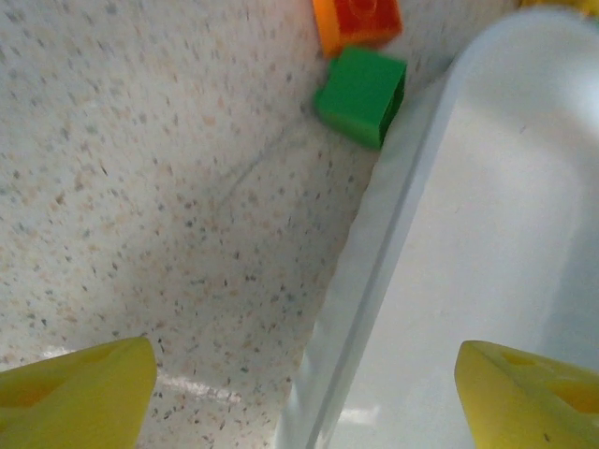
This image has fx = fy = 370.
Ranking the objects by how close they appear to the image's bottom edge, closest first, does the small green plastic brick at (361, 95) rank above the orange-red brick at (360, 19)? Yes.
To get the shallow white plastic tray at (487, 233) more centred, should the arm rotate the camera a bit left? No.
